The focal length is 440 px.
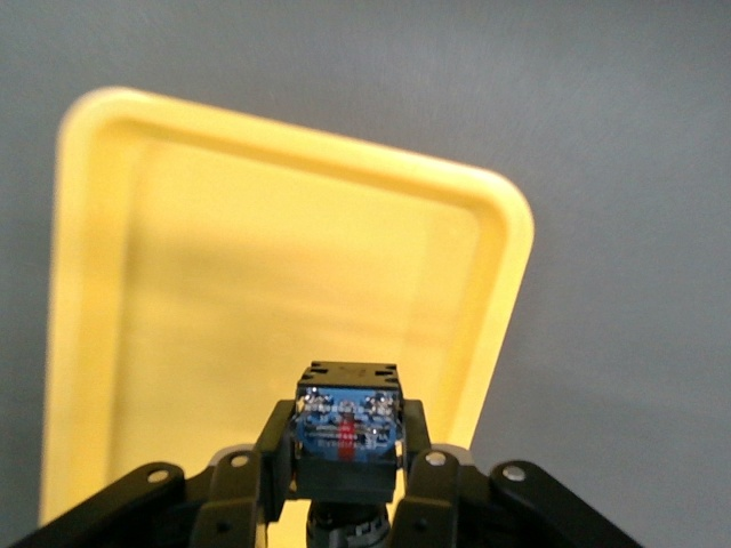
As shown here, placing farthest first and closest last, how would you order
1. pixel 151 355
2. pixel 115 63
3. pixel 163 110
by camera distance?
pixel 151 355 > pixel 115 63 > pixel 163 110

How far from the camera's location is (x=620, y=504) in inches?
12.57

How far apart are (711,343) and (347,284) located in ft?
0.798

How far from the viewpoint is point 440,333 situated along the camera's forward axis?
0.290 meters

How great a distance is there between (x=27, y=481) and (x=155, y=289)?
188 mm

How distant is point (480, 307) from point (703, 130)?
0.168 m

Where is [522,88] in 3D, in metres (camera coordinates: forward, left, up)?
(0.256, -0.090, 0.109)

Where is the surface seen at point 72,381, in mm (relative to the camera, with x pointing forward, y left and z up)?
(275, 186, -67)

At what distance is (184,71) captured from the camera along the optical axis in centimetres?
25.8

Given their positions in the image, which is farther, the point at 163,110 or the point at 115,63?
the point at 115,63

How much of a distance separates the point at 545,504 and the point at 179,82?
276 millimetres

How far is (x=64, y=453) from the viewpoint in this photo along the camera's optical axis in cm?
28.9

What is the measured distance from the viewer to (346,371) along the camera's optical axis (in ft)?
0.502

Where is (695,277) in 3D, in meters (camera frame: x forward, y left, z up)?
(0.280, -0.209, -0.001)

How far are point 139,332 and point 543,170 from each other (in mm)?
279

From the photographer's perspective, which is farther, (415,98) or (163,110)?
(415,98)

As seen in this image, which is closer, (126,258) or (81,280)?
(81,280)

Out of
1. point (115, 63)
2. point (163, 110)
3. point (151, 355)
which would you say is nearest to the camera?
point (163, 110)

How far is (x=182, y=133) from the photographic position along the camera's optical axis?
0.248 m

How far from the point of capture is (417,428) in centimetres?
13.7

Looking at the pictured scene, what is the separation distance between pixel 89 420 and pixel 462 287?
26.1 centimetres

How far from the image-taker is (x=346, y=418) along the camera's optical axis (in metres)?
0.136

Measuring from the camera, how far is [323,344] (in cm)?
29.3
